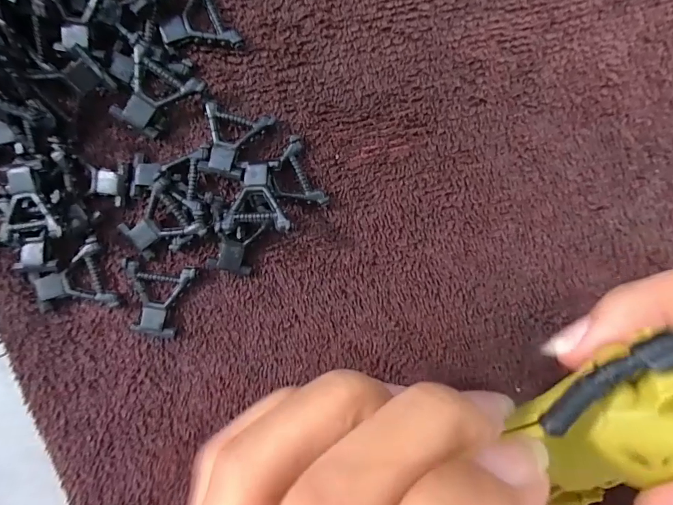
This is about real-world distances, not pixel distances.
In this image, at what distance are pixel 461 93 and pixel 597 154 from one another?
0.04m

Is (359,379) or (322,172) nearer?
(359,379)

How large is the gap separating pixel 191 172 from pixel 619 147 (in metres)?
0.12

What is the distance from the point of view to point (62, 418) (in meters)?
0.11

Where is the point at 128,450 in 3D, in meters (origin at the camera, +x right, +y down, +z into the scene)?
(-0.061, 0.058, 0.116)

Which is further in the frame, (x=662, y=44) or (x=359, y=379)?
(x=662, y=44)

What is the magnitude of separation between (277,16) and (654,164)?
0.389ft

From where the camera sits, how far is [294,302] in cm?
11.6

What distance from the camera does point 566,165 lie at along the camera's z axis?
0.12 m

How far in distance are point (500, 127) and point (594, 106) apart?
0.03 meters

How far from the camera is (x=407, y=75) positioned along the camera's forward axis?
112mm

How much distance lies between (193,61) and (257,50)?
0.057 feet

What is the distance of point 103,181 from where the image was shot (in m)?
0.11

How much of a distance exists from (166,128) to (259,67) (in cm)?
3.1

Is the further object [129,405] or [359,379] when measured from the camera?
[129,405]

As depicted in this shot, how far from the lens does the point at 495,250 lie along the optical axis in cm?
11.9

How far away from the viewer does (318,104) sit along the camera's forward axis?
0.366 ft

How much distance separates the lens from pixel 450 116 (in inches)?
4.49

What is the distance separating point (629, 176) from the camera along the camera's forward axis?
119 mm

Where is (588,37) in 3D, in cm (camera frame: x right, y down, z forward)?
(7.2, -6.1, 11.3)

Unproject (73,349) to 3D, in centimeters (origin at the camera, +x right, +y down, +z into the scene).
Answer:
(-7.4, 2.7, 11.1)
